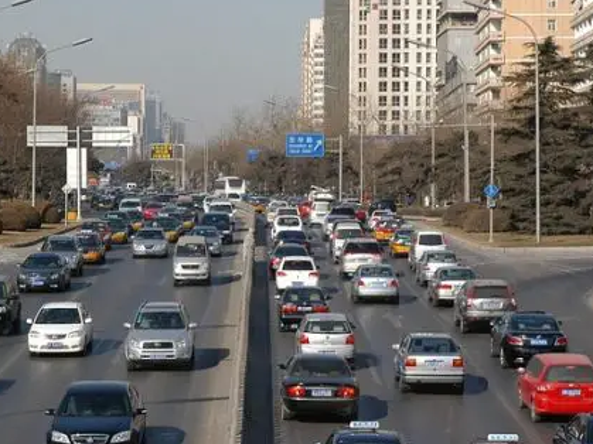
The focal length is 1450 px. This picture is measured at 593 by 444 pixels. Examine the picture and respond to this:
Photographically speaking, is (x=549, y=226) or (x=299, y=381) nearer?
(x=299, y=381)

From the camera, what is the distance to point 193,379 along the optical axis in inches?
1226

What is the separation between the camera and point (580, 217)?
257ft

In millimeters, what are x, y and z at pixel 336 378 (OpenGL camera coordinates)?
(706, -2793, -25954)

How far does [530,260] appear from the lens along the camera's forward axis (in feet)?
211

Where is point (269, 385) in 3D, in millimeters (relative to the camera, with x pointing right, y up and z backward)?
(-566, -3433, -30474)

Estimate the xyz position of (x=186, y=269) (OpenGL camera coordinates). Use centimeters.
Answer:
(-392, -168, -5134)

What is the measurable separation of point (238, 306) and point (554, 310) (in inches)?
385

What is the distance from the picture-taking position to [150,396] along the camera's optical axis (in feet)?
94.7

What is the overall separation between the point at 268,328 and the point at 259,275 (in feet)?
51.3

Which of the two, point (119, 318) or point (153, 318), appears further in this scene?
point (119, 318)

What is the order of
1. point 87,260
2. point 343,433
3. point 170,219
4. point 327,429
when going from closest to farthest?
point 343,433
point 327,429
point 87,260
point 170,219

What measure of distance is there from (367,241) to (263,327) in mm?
15635

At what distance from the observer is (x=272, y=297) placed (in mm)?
47885

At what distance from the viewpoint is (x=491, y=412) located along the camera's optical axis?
2764cm

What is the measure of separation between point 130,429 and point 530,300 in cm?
2753

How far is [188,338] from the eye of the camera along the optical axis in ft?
106

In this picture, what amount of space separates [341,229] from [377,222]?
1278cm

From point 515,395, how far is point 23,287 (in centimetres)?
2391

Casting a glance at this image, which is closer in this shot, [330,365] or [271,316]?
[330,365]

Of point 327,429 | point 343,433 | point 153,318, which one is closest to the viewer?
point 343,433

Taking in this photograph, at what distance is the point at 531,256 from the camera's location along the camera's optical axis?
66770 mm

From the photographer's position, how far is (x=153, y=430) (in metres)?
25.2
